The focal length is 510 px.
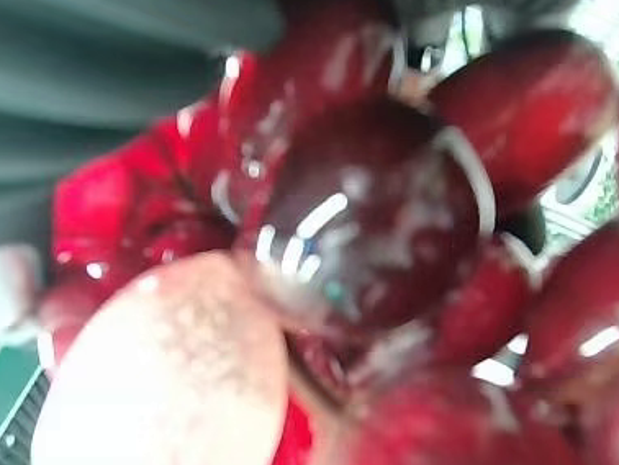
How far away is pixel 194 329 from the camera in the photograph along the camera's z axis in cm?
7.6

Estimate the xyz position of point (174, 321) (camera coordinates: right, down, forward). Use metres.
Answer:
(-0.020, 0.013, 0.077)

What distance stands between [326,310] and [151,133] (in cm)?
5.3

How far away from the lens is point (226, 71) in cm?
7.0

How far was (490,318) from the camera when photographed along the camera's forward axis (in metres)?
0.07

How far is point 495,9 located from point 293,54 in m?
0.03

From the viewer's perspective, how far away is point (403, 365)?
7.0 cm

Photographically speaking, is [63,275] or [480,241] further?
[63,275]

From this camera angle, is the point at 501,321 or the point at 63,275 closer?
the point at 501,321

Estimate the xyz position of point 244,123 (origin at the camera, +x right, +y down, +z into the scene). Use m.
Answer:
(-0.009, -0.015, 0.076)

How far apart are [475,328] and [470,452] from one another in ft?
0.06

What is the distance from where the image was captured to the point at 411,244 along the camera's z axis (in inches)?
2.47

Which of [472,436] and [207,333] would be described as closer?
[472,436]

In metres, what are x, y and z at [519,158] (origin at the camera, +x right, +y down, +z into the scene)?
(0.032, -0.011, 0.079)

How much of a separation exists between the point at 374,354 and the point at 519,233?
0.04 meters

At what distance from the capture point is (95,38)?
0.181 ft

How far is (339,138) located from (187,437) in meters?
0.05

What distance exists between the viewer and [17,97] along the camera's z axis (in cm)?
5.6

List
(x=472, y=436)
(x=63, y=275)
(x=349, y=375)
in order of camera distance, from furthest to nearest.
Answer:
(x=63, y=275) → (x=349, y=375) → (x=472, y=436)

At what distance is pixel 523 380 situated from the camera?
6.4 cm

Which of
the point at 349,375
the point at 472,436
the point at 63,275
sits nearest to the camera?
the point at 472,436

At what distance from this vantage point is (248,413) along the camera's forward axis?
0.08 m
